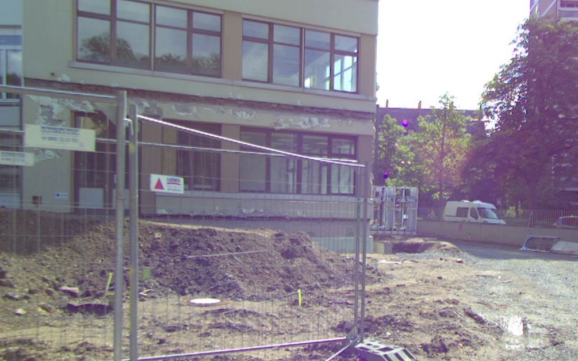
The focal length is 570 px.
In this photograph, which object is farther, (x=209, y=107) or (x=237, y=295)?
(x=209, y=107)

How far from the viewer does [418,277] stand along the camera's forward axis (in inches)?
527

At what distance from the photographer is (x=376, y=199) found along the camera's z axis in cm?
2747

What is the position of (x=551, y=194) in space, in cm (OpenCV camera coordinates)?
(2900, 136, 6025)

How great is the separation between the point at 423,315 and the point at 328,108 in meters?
16.7

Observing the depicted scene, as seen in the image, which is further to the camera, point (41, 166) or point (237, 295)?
point (41, 166)

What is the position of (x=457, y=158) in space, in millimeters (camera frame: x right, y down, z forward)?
(10536, -1366, 34808)

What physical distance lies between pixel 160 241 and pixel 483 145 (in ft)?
83.4

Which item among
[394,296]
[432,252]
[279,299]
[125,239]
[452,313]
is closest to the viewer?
[452,313]

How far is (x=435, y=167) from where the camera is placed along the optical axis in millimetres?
40431

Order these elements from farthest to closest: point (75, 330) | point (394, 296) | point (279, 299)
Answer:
point (394, 296) → point (279, 299) → point (75, 330)

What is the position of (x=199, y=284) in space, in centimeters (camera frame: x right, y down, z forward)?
(-152, 175, 1010)

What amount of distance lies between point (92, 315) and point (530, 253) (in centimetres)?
1924

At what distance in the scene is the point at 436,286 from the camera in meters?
11.6

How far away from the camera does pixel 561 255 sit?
20675mm

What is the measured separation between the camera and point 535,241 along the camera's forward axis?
1052 inches

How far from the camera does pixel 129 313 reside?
7.94 meters

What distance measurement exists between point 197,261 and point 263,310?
2.58 metres

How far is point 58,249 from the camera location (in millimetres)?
10262

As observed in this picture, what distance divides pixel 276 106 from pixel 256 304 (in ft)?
50.7

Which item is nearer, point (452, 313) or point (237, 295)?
point (452, 313)

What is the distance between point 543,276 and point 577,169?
54.9ft

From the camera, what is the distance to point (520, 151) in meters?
30.4
